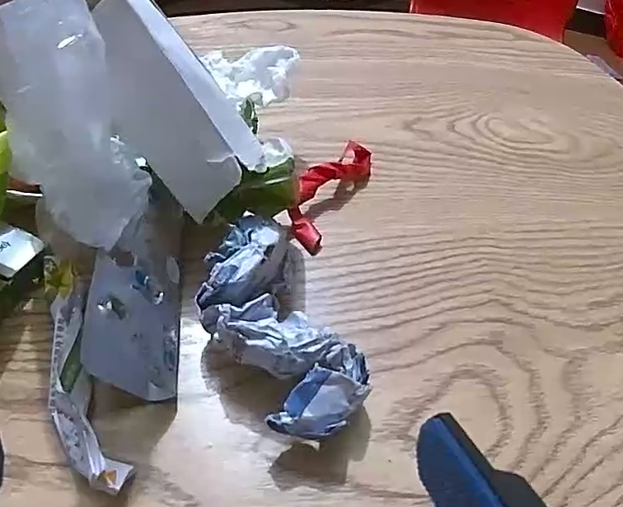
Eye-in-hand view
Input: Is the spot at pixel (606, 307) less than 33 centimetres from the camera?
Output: Yes.
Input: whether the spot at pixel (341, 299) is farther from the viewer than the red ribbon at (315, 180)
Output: No.
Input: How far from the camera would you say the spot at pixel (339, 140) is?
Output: 28.0 centimetres.
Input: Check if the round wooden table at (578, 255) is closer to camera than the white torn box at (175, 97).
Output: No.
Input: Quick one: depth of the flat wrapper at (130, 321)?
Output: 16.7 centimetres.
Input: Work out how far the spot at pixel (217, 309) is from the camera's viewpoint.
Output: 16.5 centimetres.
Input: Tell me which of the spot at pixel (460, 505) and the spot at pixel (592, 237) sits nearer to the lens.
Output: The spot at pixel (460, 505).
